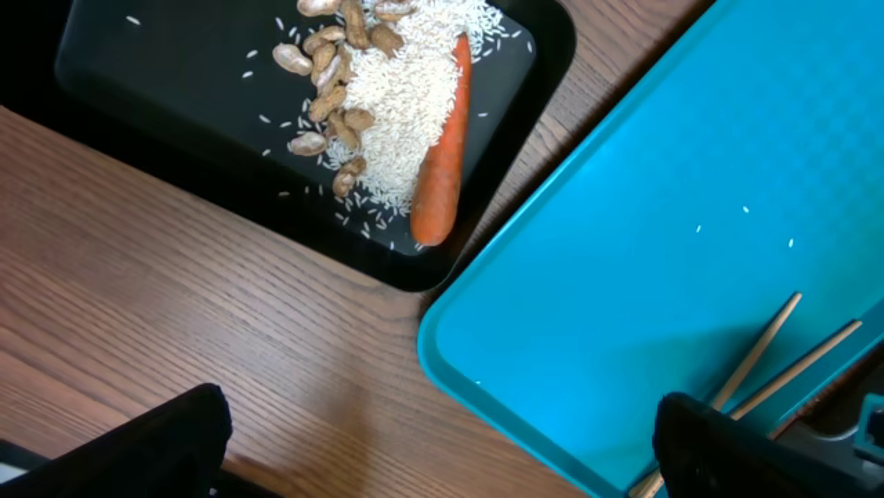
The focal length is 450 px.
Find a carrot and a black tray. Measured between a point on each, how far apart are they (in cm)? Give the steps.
Carrot: pixel (442, 154), depth: about 27.3 cm
Black tray: pixel (167, 83), depth: about 26.5 cm
Offset in the image plane: about 16.9 cm
Depth offset = 27.3 - 26.5 = 0.8 cm
Total distance = sqrt(offset in the image plane^2 + depth offset^2) = sqrt(16.9^2 + 0.8^2) = 16.9 cm
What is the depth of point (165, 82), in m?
0.26
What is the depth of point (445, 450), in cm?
37.2
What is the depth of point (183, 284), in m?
0.31
